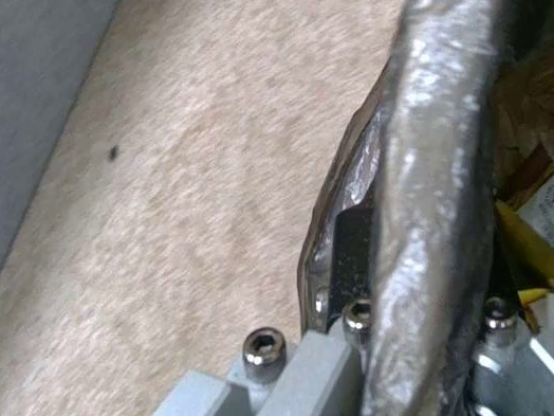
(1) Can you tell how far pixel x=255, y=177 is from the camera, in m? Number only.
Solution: 0.530
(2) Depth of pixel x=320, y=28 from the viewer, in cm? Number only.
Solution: 56.4
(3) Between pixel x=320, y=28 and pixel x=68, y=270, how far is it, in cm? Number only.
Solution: 32.4
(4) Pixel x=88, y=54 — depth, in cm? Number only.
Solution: 65.6
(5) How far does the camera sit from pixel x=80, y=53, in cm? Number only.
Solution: 64.6
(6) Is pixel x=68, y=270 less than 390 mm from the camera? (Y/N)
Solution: N
